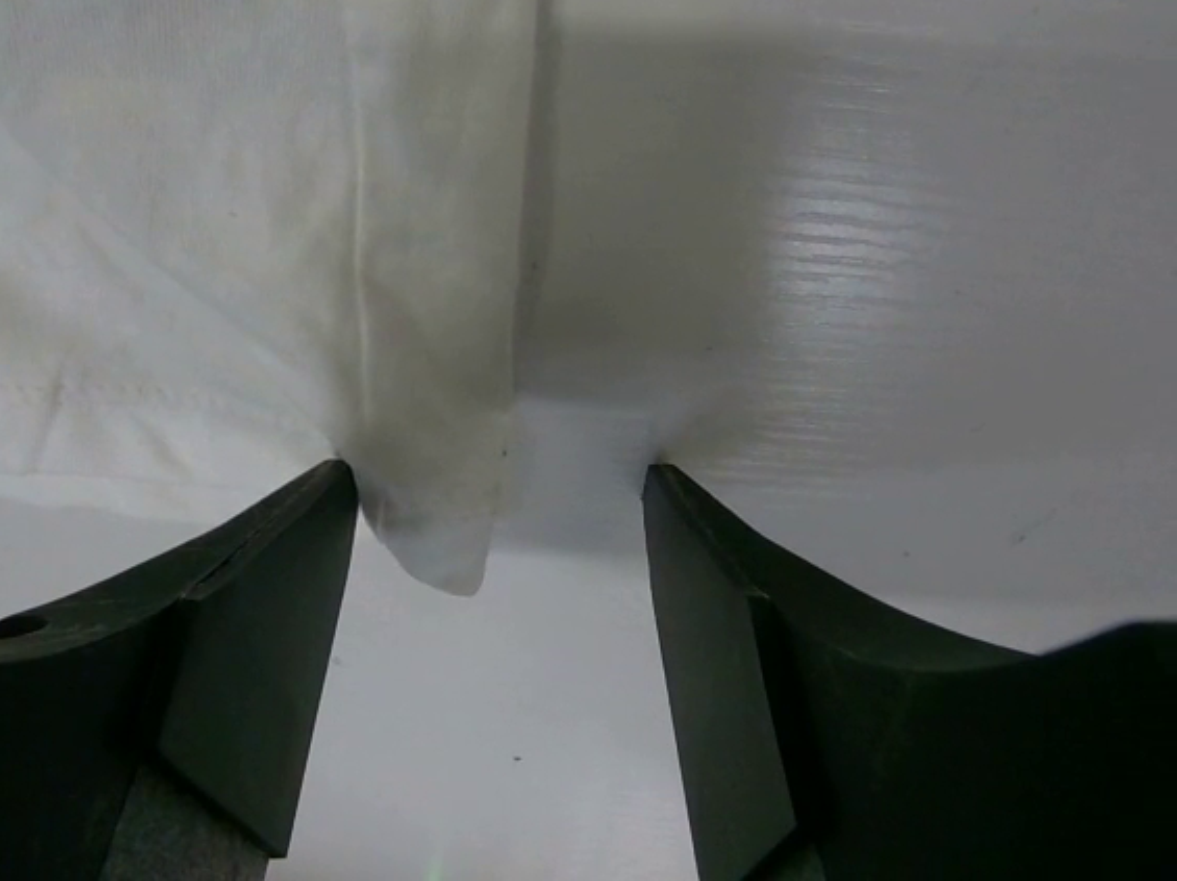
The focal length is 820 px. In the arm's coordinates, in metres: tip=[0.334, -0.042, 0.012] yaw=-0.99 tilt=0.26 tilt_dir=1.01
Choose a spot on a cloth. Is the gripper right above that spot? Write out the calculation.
Cloth: pixel (184, 136)
Where the gripper would land: (499, 468)
Error right in the picture ~ -0.045 m
Error up in the picture ~ 0.062 m
Picture right, in the arm's axes = (cos(yaw), sin(yaw)) = (cos(-0.99), sin(-0.99)) = (0.549, -0.836)
Picture up, in the arm's axes = (-sin(yaw), cos(yaw)) = (0.836, 0.549)
Move = error right * picture right + error up * picture up = -0.045 * (0.549, -0.836) + 0.062 * (0.836, 0.549) = (0.027, 0.072) m
Target = tip + move = (0.334, -0.042) + (0.027, 0.072) = (0.361, 0.030) m
Length of the move = sqrt(0.027**2 + 0.072**2) = 0.077 m
Lined up (within 0.02 m)? 0.077 >= 0.02, so no
